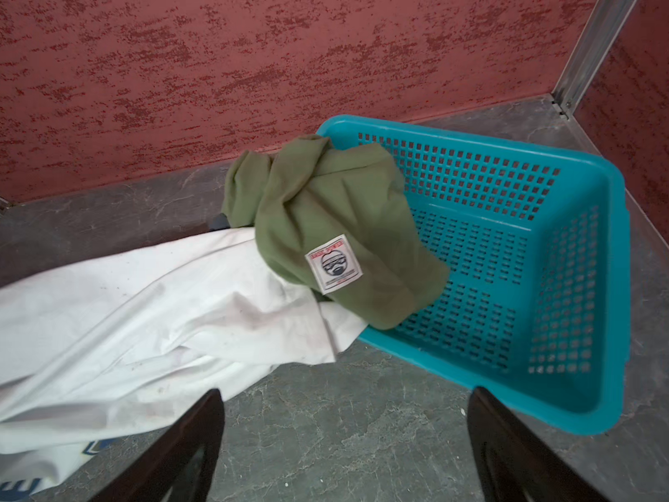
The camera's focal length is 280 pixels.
Q: Quick sanity check: the teal basket at (616, 283) more than 36cm out from the camera? Reply YES or NO.
A: NO
Q: Which is at a greater distance from the camera, point (530, 280) or point (233, 129)?
A: point (233, 129)
Q: Does point (340, 21) fall at a range of less than 70cm from the camera? Reply YES or NO.
A: YES
Q: Along the viewing direction, how far away is point (45, 439)? Roughly is fine.
A: 28cm
Q: Tell me which of point (626, 321) and point (396, 192) is more distant from the lens.
A: point (396, 192)
Q: the depth at point (631, 352)? Roughly is fine.
A: 30cm
Q: Between point (340, 21) and the teal basket at (616, 283), how far is it? Roughly is fine.
A: 43cm
